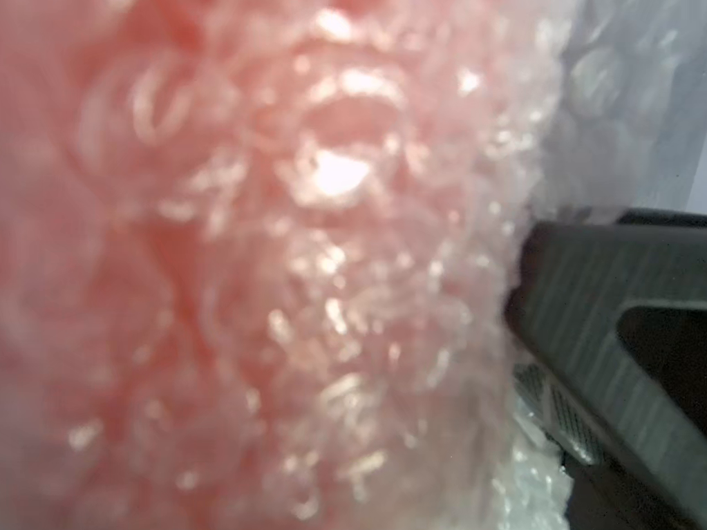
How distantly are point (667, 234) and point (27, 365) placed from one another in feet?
0.334

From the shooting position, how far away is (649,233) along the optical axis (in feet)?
0.209

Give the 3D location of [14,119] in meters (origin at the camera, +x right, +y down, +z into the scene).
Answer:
(-0.055, -0.022, 0.070)

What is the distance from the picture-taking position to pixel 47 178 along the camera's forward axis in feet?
0.240

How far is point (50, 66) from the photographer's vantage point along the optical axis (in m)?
0.069

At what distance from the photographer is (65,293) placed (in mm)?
77

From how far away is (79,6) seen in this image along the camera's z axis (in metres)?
0.067

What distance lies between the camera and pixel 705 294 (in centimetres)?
6.3

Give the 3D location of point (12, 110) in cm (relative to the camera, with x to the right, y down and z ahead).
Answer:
(-5.5, -2.3, 7.0)

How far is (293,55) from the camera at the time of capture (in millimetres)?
70

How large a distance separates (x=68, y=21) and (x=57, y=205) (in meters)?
0.028

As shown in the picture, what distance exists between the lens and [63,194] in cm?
7.4

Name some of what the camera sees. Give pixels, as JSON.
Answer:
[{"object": "red glass", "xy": [166, 181]}]
